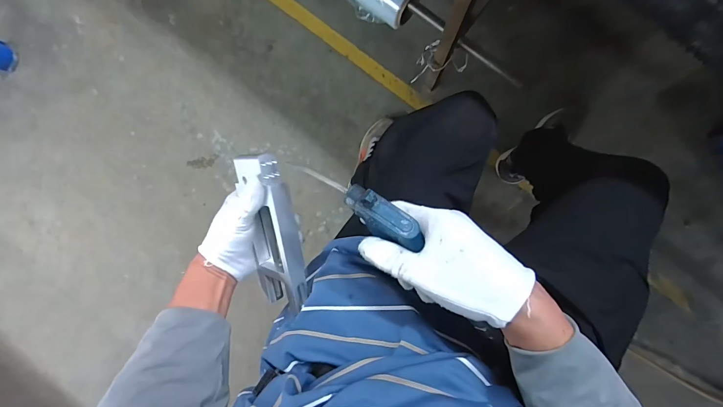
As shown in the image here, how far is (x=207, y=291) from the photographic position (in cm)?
37.1

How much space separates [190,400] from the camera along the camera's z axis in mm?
310

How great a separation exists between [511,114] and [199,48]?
896 mm

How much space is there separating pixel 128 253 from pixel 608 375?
3.874 ft

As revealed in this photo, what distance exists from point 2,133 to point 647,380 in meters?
1.979

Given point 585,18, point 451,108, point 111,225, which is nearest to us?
point 451,108

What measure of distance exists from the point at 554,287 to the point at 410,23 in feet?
2.417

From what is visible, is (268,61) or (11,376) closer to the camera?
(268,61)

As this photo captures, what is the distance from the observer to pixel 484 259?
10.87 inches

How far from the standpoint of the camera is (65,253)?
1.019 metres

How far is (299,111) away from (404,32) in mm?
357

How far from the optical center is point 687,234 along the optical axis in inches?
33.03

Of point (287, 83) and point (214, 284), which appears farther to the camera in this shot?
point (287, 83)

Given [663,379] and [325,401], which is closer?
[325,401]

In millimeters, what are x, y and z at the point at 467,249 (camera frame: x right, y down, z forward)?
(89, 38, 278)

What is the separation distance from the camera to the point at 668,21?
13.98 inches

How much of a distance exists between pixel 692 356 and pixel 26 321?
1914 millimetres

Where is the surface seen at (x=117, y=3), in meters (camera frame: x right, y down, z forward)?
(-0.676, -0.553, 0.918)

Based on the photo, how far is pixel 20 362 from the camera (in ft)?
3.403

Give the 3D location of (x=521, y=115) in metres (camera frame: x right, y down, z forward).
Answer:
(0.431, -0.238, 0.894)

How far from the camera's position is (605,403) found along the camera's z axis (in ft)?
0.779

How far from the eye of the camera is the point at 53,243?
3.338 feet

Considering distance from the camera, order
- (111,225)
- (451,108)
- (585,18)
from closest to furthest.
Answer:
(451,108), (585,18), (111,225)
